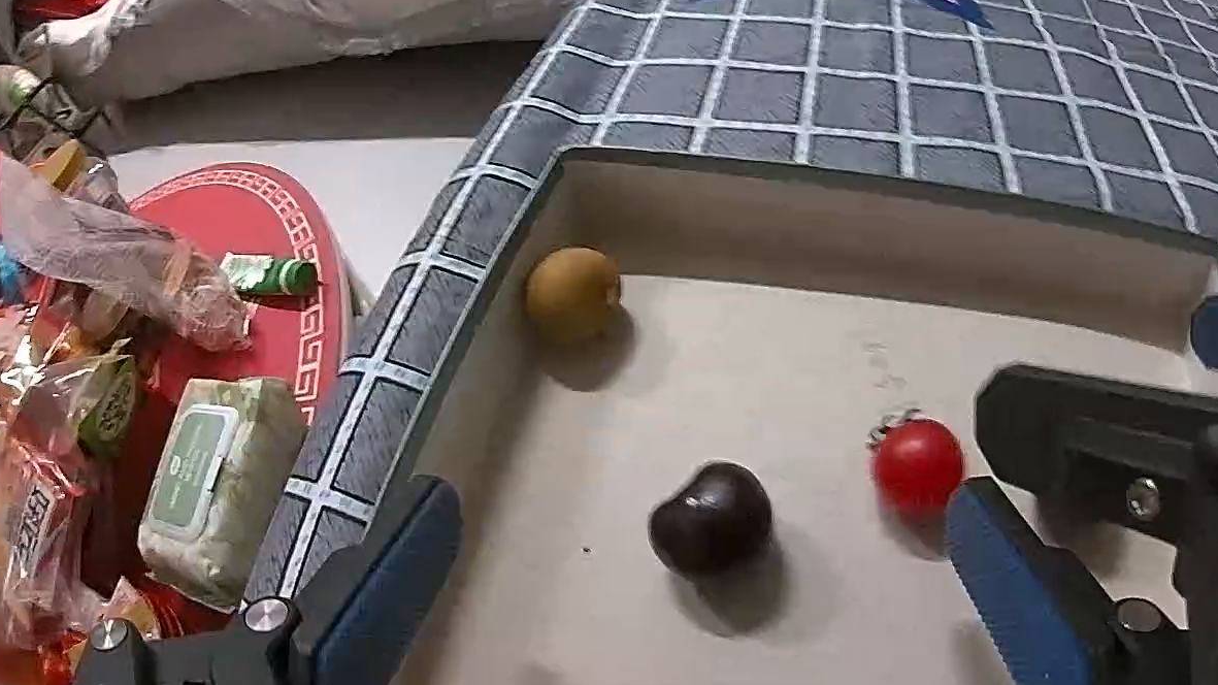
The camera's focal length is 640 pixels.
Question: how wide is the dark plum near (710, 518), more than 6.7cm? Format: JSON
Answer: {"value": false}

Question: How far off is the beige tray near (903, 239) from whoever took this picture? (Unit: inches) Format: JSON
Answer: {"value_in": 7.0}

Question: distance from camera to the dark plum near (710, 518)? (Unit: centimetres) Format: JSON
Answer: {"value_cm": 12.7}

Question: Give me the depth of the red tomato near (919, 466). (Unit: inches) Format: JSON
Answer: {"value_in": 5.3}

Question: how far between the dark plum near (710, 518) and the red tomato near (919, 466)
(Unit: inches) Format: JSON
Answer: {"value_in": 1.9}

